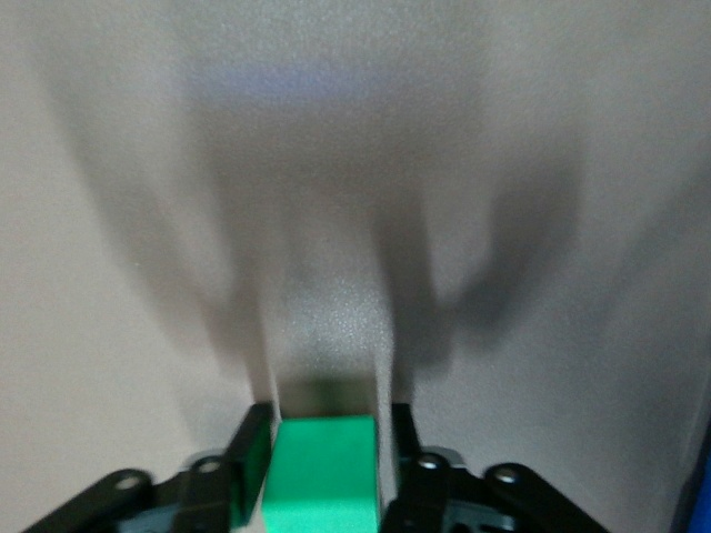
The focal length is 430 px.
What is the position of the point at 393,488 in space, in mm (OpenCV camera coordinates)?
(14, 88, 172)

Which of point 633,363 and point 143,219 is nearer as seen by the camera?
point 143,219

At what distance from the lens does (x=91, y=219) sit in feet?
0.417

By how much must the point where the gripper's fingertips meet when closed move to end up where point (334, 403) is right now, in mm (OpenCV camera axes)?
(2, -11, -8)

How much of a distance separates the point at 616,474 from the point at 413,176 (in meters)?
0.148

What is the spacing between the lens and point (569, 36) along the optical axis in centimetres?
10.6

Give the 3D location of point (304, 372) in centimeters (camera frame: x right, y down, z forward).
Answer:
(-1.9, 3.6, 15.0)

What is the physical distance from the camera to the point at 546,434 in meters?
0.162

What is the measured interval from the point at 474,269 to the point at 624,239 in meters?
0.045

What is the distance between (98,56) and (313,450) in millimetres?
127

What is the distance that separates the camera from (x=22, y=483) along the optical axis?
0.175m

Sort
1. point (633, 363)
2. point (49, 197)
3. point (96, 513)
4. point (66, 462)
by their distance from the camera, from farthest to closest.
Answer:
point (66, 462), point (633, 363), point (49, 197), point (96, 513)

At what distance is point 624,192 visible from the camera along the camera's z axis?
122 millimetres

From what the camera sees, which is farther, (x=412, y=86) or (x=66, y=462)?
(x=66, y=462)

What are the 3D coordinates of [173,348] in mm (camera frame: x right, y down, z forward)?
(-63, 27, 147)

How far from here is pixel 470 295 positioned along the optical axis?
5.40 inches

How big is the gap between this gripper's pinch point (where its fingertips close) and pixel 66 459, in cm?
10.7

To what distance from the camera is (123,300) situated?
0.456 feet

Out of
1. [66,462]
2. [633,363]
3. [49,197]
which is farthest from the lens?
[66,462]

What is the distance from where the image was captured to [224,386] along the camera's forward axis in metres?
0.153

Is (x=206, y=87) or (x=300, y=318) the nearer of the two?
(x=206, y=87)

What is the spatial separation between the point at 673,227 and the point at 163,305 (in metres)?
0.160

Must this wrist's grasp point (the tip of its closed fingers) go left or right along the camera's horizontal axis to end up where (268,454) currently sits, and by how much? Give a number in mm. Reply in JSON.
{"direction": "left", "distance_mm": 21}

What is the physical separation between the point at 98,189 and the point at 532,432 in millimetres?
169

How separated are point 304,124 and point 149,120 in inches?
1.66

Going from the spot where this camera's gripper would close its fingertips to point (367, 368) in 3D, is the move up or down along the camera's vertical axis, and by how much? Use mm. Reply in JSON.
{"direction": "up", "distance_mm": 25}

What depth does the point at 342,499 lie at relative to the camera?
0.121 meters
